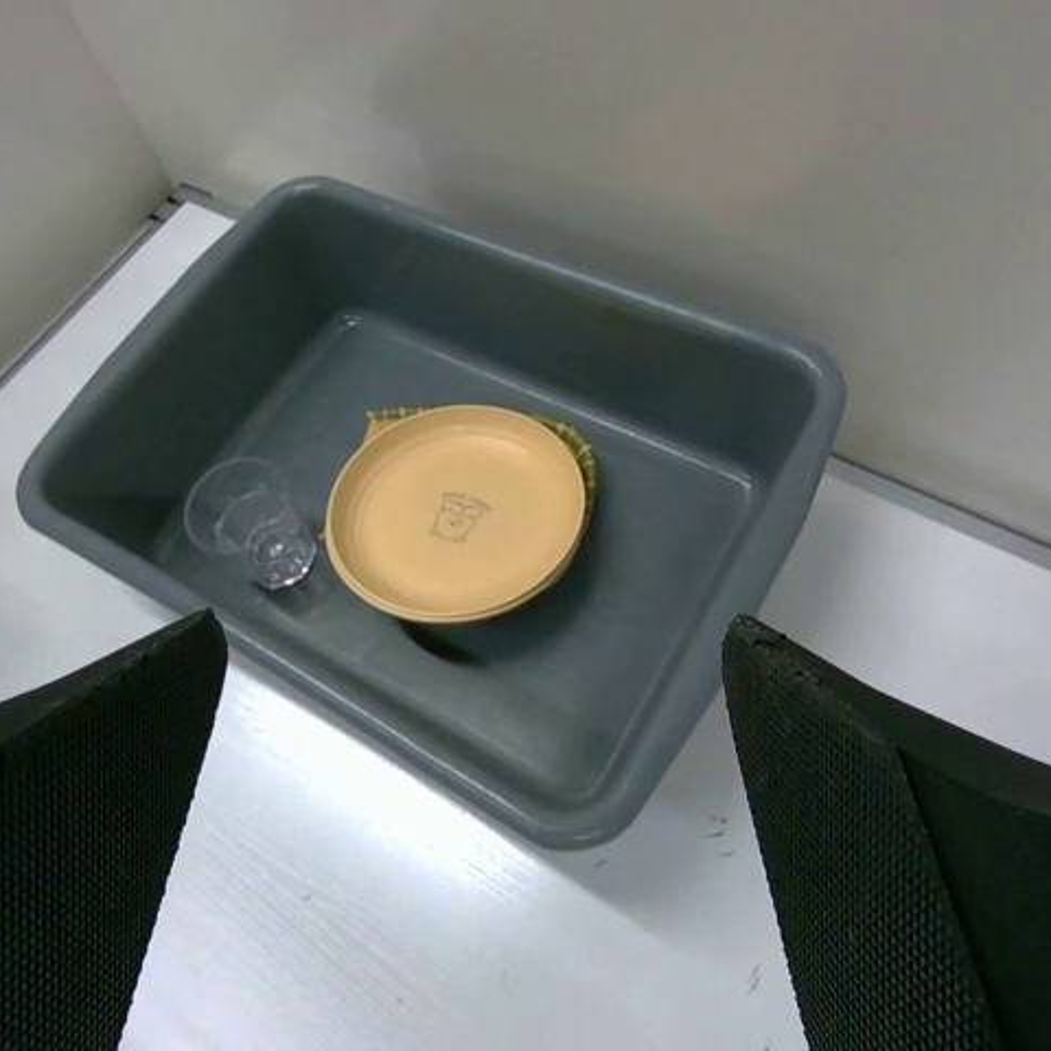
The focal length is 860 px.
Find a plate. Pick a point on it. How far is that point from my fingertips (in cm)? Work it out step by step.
Where the fingertips would meet: pixel (471, 629), depth ≈ 14.9 cm
Plate: pixel (454, 515), depth ≈ 67.8 cm
Forward = object depth - fingertip depth = 67.8 - 14.9 = 52.9 cm
Right of the fingertips ≈ -3.4 cm
Down from the fingertips ≈ -2.2 cm
Straight-line distance = √(forward² + right² + down²) = √(52.9² + (-3.4)² + (-2.2)²) = 53.1 cm
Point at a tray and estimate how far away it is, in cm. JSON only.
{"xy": [342, 305], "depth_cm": 82.2}
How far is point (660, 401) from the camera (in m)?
0.69
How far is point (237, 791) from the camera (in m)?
0.65
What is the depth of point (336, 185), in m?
0.72
